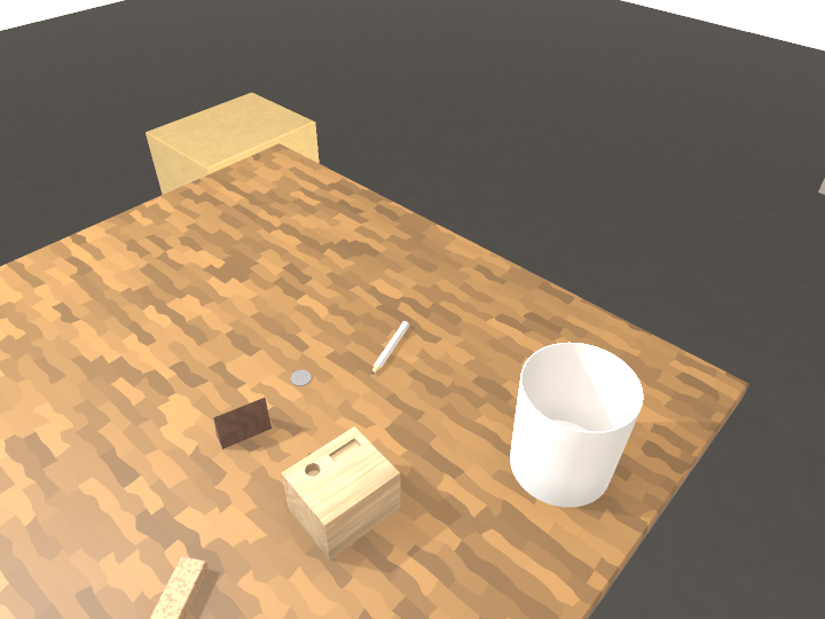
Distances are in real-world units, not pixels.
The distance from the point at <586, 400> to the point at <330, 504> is 29.3 cm.
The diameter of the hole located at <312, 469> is 1.5 cm.
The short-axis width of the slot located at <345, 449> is 1.1 cm.
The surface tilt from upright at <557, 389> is 2°.
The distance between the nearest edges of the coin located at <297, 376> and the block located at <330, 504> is 12.8 cm.
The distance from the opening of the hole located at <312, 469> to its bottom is 1.2 cm.
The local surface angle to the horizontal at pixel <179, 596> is 1°.
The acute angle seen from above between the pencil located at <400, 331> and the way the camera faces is 24°.
